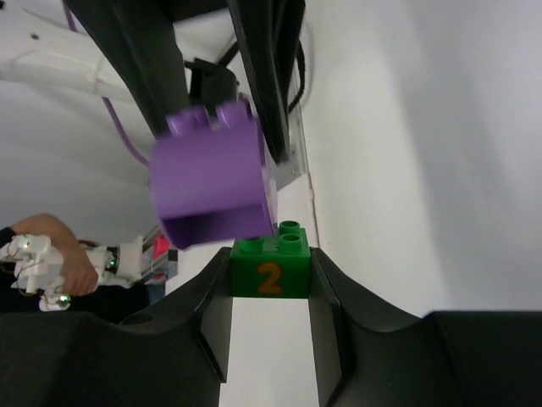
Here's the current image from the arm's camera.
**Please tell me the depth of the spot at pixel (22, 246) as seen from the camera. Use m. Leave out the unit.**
0.821

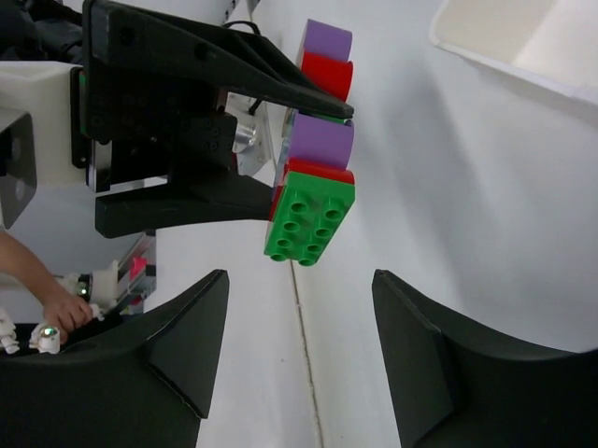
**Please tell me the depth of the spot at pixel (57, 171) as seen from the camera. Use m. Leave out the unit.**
0.177

